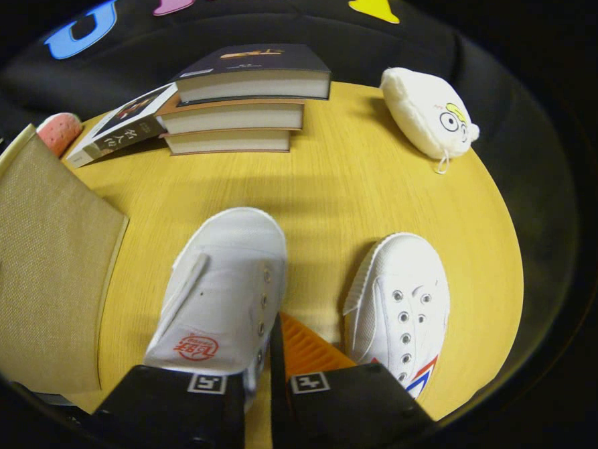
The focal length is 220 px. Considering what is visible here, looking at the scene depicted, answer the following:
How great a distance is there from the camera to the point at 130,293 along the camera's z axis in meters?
0.170

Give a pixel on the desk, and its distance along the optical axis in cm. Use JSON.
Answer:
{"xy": [347, 183], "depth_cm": 24.5}

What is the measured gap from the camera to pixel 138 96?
0.415 meters

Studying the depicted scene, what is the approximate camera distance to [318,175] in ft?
0.816

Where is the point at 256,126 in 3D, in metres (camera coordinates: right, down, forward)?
(-0.045, -0.131, 0.228)

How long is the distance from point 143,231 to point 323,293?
0.210 m

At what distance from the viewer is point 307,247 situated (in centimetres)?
20.5

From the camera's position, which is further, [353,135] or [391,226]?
[353,135]

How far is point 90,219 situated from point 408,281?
284 mm

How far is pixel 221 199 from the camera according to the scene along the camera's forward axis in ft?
0.751

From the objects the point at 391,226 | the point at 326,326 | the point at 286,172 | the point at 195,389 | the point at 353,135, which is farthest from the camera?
the point at 353,135

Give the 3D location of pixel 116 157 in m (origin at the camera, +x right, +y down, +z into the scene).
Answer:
(-0.315, -0.144, 0.271)

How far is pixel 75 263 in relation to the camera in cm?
11.7

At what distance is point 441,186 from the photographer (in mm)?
251

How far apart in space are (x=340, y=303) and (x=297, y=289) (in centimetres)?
4.1

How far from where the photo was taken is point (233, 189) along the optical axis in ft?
0.773

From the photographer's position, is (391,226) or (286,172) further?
(286,172)

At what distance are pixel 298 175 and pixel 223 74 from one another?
0.515 ft
